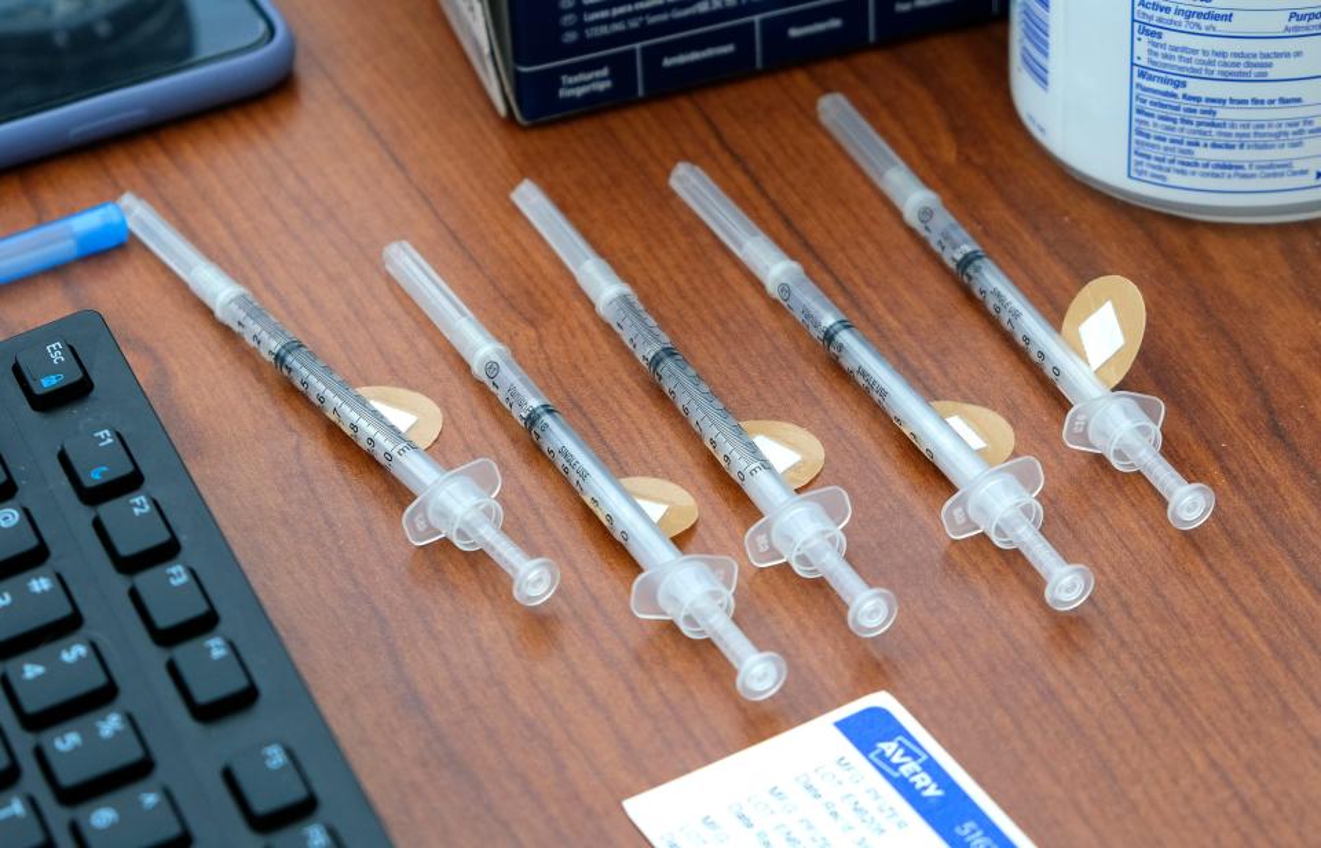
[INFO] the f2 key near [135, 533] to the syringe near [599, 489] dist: 4 inches
